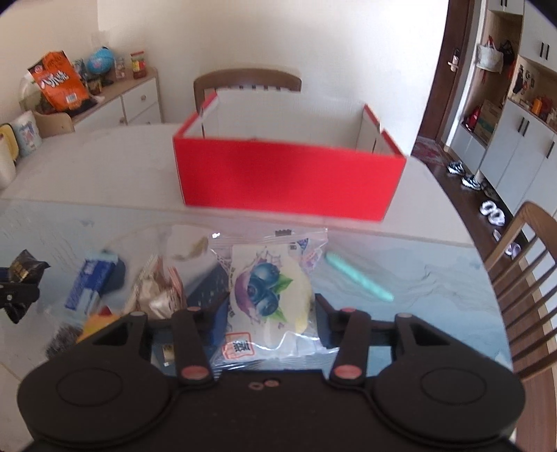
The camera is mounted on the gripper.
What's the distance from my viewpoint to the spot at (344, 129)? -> 45.1 cm
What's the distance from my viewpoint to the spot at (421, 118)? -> 101.1 cm
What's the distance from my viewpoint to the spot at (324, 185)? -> 30.7 cm
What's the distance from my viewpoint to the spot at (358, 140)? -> 45.7 cm
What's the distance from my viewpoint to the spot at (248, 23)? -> 80.6 cm
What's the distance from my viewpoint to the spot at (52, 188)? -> 37.8 cm
